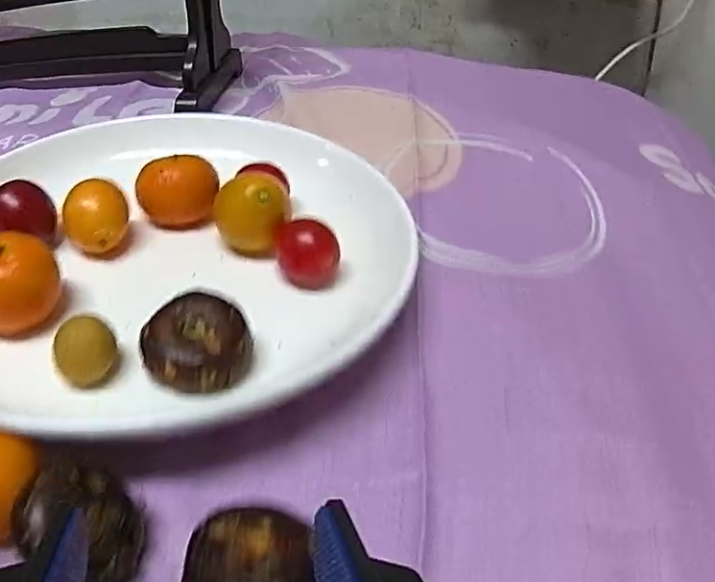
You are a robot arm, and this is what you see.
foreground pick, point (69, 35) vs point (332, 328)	point (332, 328)
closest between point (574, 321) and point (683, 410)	point (683, 410)
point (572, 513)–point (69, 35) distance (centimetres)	50.9
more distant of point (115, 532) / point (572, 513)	point (572, 513)
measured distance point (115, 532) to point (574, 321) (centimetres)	21.8
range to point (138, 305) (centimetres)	25.1
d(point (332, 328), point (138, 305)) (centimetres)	8.7
